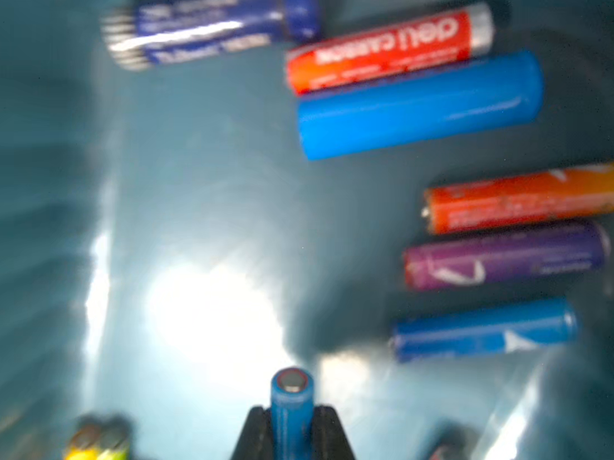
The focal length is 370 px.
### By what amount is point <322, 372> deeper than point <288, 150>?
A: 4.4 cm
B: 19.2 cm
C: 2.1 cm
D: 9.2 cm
C

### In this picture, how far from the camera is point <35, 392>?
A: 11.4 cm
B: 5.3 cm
A

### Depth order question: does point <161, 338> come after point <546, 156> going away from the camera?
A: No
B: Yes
B

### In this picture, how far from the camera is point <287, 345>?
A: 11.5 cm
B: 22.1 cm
A

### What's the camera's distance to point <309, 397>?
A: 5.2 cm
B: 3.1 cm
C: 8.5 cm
C

